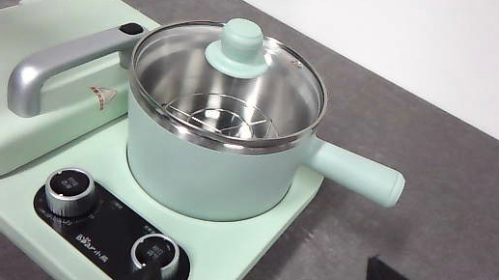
How far forward, along the gripper's axis, is the steamer @ 199,176 from the tips of the jaws (cm)? Number only.
Answer: 19.2
Is the steamer @ 199,176 on the gripper's right or left side?
Answer: left
